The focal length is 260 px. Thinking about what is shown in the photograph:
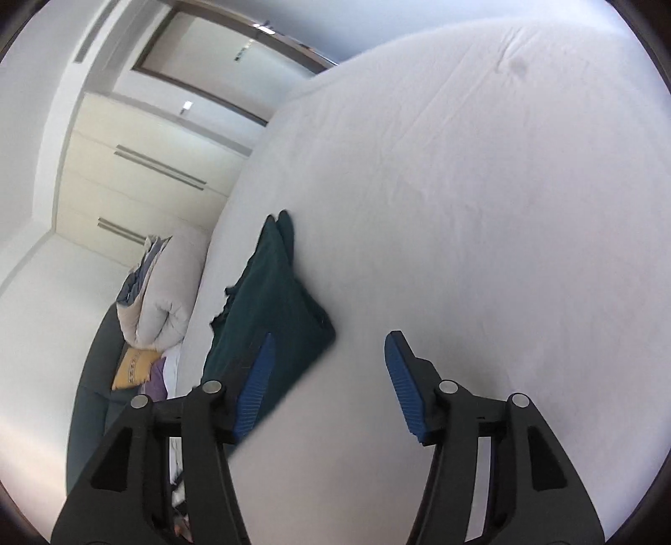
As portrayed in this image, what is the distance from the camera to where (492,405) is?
0.068 m

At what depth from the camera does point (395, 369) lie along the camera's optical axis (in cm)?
9.9

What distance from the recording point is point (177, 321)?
1.113 metres

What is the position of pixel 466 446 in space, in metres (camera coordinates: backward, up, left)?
(-0.051, -0.045, -0.035)

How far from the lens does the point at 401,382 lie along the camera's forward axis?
0.091 m

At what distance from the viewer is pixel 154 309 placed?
3.502 ft

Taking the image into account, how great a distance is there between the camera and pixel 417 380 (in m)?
0.081

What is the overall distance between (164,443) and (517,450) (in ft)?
0.358

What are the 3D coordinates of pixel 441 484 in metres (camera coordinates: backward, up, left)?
(-0.041, -0.048, -0.024)

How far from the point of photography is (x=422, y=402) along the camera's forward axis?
0.233ft

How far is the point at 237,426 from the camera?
0.065 meters

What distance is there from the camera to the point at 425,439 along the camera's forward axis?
0.208 feet

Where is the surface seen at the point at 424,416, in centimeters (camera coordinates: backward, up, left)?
(-6.7, -4.3, -2.7)
